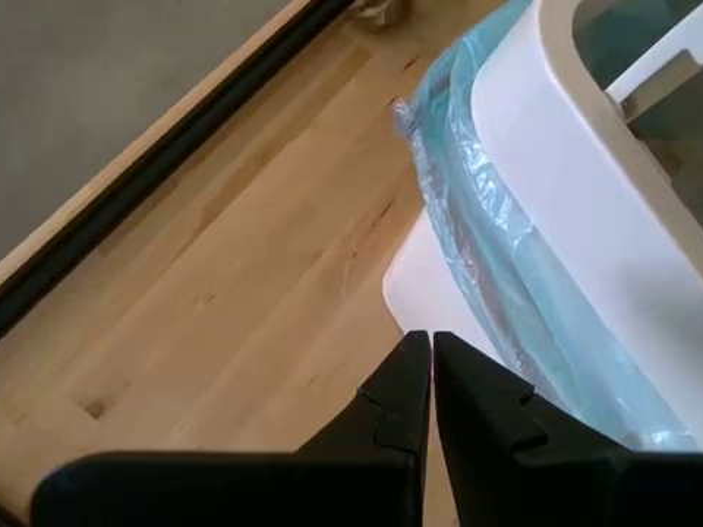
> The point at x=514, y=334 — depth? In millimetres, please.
167 mm.
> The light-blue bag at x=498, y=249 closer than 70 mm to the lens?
No.
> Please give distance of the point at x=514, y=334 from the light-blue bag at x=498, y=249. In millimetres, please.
33 mm.
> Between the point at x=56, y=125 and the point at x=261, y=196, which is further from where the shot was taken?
The point at x=56, y=125.
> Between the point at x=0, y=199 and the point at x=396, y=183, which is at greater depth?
The point at x=0, y=199.
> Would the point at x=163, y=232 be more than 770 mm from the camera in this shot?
No.
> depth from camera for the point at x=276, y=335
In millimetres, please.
392 mm.
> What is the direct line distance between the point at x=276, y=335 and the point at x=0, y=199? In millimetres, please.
1055 mm.
